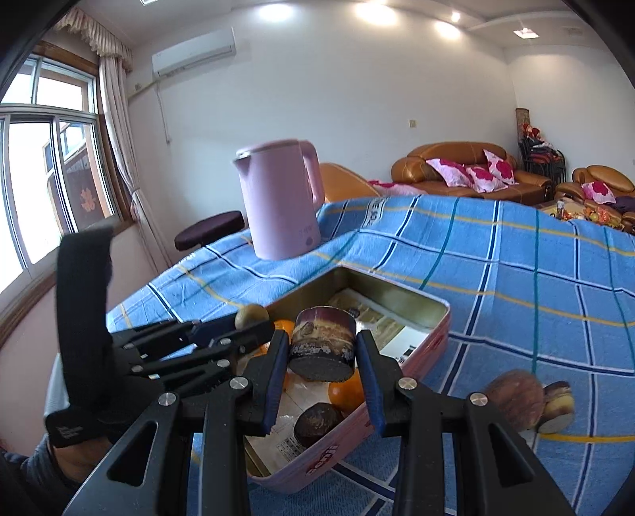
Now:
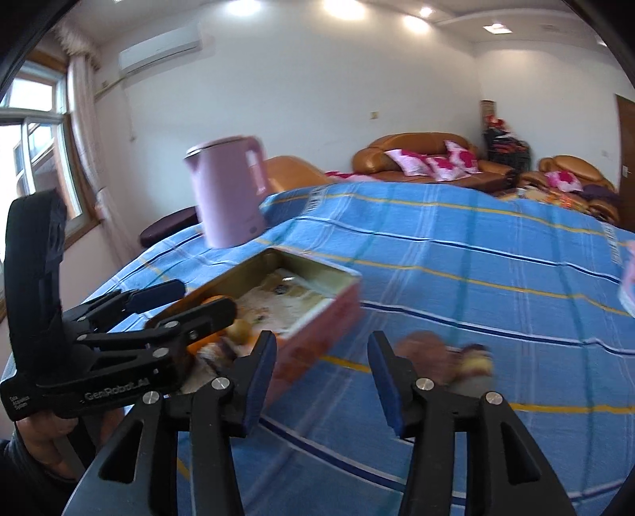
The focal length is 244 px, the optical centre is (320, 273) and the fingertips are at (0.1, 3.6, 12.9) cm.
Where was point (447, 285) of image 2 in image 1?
[520, 313]
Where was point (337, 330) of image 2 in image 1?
[428, 365]
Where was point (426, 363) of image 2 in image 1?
[527, 405]
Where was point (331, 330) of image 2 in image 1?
[423, 365]
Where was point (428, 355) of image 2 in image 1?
[528, 397]
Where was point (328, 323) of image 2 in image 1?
[423, 358]
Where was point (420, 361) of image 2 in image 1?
[522, 403]
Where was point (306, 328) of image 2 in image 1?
[406, 365]
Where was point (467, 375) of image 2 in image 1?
[555, 414]
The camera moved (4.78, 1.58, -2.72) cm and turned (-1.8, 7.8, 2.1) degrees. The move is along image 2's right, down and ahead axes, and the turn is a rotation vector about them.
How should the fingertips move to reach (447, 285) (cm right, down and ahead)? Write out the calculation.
Same point in image 1: (520, 313)
Lens distortion: too large to triangulate
Depth ≈ 25.7 cm
Right of the camera ≈ 14.8 cm
Down from the camera ≈ 1.4 cm
From the fingertips = (right, down, depth) − fingertips = (14.8, 1.4, 25.7) − (0.1, 3.6, 12.9) = (14.7, -2.2, 12.8) cm
If I closed now, would that point be between the fingertips? no
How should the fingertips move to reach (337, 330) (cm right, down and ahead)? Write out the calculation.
Same point in image 1: (428, 365)
Lens distortion: too large to triangulate
Depth ≈ 21.3 cm
Right of the camera = (x − centre x) × depth ÷ focal length = (337 − 320) × 21.3 ÷ 244 = 1.5 cm
Down from the camera = (y − centre y) × depth ÷ focal length = (330 − 273) × 21.3 ÷ 244 = 5.0 cm
From the fingertips = (right, down, depth) − fingertips = (1.5, 5.0, 21.3) − (0.1, 3.6, 12.9) = (1.4, 1.4, 8.4) cm
If I closed now, would that point be between the fingertips? no
